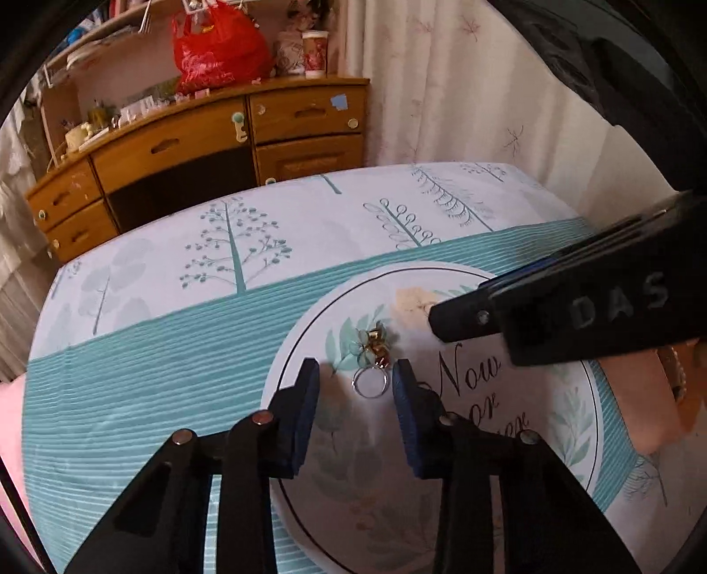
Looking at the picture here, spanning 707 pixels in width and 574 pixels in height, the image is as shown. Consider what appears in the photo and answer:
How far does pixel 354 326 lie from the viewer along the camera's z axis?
0.490 ft

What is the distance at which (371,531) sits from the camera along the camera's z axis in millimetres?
83

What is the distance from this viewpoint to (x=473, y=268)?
0.184 m

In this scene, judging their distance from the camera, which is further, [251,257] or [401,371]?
[251,257]

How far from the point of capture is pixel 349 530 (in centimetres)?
8.3

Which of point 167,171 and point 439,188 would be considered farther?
point 167,171

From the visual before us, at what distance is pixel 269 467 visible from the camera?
6.3 centimetres

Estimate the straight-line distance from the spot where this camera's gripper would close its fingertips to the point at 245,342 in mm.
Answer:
60

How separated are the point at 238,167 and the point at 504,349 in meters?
0.791

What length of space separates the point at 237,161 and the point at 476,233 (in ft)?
2.317

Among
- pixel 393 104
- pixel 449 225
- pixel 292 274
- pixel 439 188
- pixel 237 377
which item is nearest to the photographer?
pixel 237 377

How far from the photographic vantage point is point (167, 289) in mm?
161

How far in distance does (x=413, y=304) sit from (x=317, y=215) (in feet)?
0.368

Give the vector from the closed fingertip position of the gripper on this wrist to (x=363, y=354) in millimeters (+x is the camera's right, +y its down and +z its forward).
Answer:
(6, -7, 8)

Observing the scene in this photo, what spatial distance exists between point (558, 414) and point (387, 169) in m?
0.282

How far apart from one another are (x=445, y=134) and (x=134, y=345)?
602mm

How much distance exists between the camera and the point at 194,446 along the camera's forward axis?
6.2 cm

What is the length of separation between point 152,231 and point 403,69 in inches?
24.89

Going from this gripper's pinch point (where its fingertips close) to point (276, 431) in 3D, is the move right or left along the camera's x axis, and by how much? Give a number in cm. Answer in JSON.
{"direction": "left", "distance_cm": 2.3}

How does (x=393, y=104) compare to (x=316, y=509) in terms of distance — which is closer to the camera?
(x=316, y=509)

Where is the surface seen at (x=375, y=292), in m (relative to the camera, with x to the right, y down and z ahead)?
(0.014, -0.004, 0.165)

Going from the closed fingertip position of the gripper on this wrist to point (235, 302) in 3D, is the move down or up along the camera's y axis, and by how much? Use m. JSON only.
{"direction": "up", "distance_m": 0.033}

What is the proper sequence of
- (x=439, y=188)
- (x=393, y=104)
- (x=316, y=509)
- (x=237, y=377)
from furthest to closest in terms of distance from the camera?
1. (x=393, y=104)
2. (x=439, y=188)
3. (x=237, y=377)
4. (x=316, y=509)

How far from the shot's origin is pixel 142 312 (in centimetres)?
14.7

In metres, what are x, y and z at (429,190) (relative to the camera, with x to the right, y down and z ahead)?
(0.079, -0.112, 0.255)

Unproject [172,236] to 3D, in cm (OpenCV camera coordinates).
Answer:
(-15.9, -5.6, 19.8)

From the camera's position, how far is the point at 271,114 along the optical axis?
1.925ft
